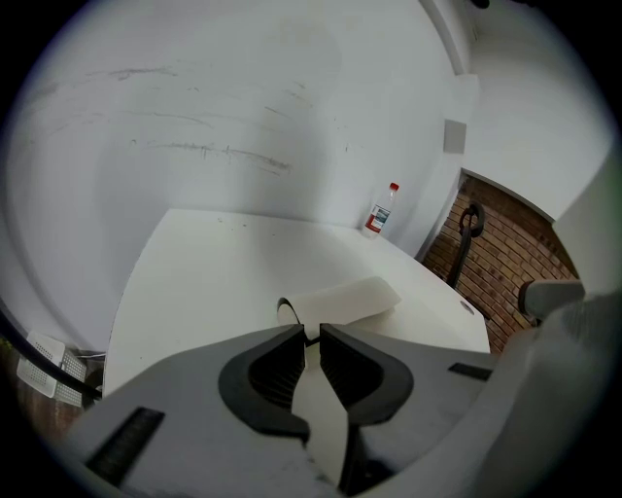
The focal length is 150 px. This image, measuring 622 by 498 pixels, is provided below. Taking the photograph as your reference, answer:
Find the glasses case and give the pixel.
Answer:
(345,299)

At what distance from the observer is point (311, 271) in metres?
0.243

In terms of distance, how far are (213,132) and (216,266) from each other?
278 mm

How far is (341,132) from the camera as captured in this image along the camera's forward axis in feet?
1.193

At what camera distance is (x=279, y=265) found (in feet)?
0.754

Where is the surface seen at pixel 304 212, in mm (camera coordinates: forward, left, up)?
(454, 22, 111)

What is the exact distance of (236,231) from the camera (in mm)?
270

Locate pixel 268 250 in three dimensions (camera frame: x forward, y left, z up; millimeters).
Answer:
(254, 76, -5)

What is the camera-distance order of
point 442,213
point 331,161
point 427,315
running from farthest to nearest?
point 442,213
point 331,161
point 427,315

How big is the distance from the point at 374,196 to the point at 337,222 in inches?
8.64

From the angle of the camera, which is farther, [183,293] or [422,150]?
[422,150]

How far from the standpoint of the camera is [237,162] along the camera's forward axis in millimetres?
283

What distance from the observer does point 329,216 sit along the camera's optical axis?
1.698 feet

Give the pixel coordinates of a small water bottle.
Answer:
(381, 211)

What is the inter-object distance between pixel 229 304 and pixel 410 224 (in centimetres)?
117.6

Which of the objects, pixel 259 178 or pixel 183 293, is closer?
pixel 183 293

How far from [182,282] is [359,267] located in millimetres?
312

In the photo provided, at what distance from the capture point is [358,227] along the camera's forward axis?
63.8cm

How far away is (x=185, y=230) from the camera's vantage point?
0.693 ft
